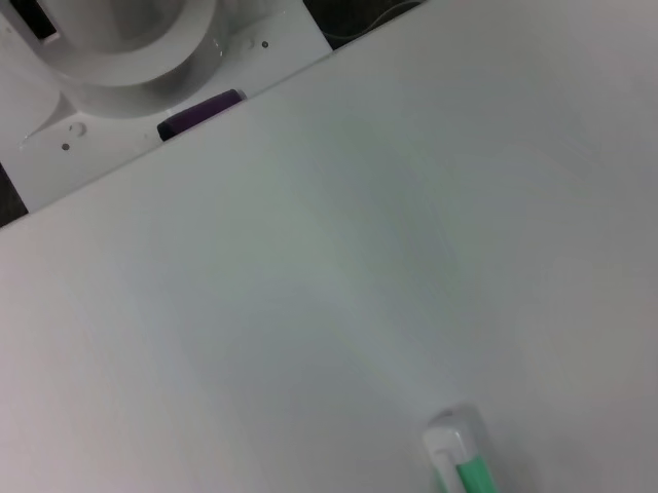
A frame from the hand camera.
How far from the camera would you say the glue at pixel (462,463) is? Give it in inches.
7.5 inches
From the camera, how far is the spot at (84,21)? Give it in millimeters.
555 millimeters
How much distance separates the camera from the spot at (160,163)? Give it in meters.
0.204 meters
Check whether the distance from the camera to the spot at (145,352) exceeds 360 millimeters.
no
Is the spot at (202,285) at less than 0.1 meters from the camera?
no
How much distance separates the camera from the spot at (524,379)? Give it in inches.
8.1 inches
